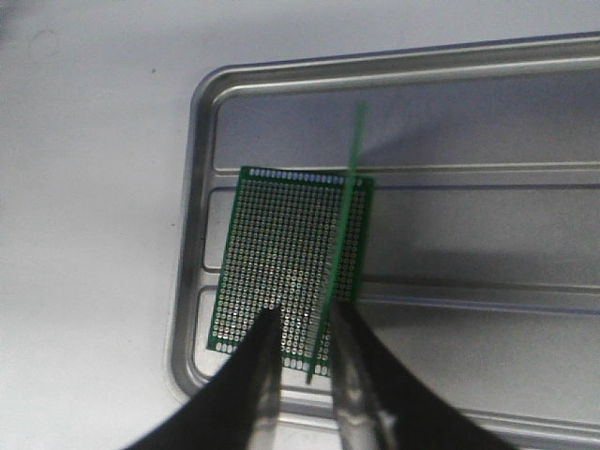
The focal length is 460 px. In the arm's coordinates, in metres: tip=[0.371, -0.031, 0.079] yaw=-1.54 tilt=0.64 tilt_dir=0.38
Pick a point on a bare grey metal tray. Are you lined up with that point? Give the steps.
Bare grey metal tray: pixel (480, 155)
Going straight down, the gripper lands at: (353, 334)
Error right in the image ≈ 0.054 m
Error up in the image ≈ 0.067 m
Image right, in the arm's axes = (cos(yaw), sin(yaw)) = (cos(-1.54), sin(-1.54)) = (0.031, -1.000)
Image up, in the arm's axes = (-sin(yaw), cos(yaw)) = (1.000, 0.031)
Move = error right × image right + error up × image up = 0.054 × (0.031, -1.000) + 0.067 × (1.000, 0.031) = (0.069, -0.052) m
Target = tip + move = (0.371, -0.031) + (0.069, -0.052) = (0.440, -0.083) m
Distance to move = √(0.069² + (-0.052)²) = 0.086 m
Lined up (within 0.02 m)? 0.086 ≥ 0.02, so no
